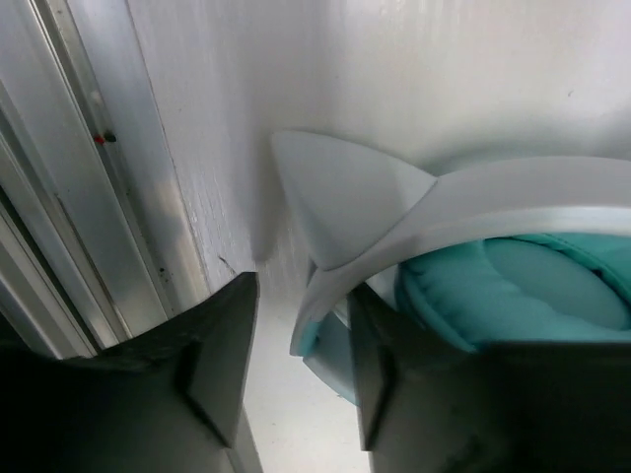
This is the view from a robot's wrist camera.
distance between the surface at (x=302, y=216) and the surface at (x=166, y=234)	7.1 cm.
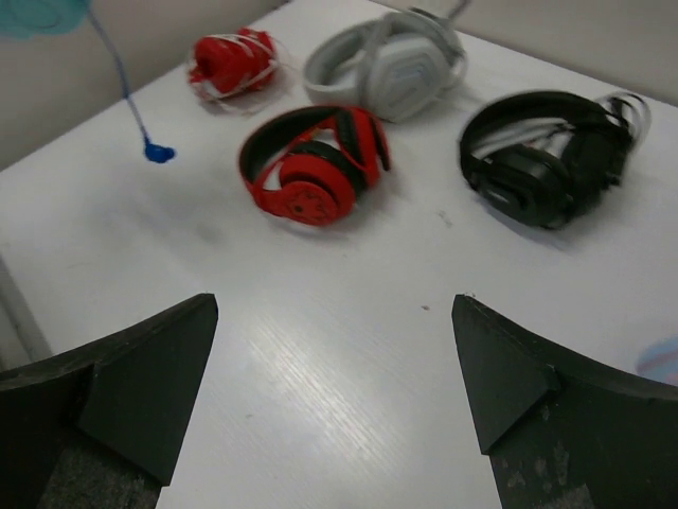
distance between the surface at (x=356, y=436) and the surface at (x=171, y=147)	41.4 cm.
